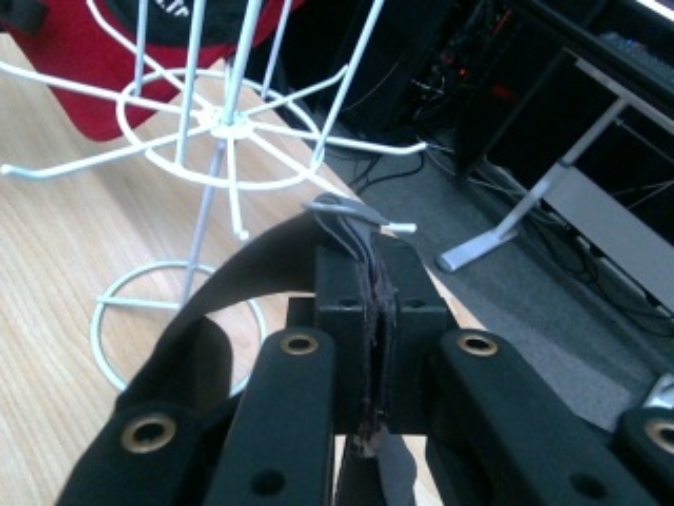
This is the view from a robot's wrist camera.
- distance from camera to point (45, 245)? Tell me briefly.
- Approximately 36.4cm.
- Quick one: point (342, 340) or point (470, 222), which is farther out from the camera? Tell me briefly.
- My answer is point (470, 222).
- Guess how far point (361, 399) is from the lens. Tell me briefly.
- The camera is 8.3cm from point (361, 399).
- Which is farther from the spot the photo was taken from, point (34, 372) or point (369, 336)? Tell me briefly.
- Point (34, 372).
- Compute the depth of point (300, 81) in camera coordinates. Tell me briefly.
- I'd say 196.7cm.
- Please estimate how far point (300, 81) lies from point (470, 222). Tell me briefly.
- Around 93.4cm.
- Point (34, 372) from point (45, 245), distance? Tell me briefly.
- Best guess: 11.4cm.
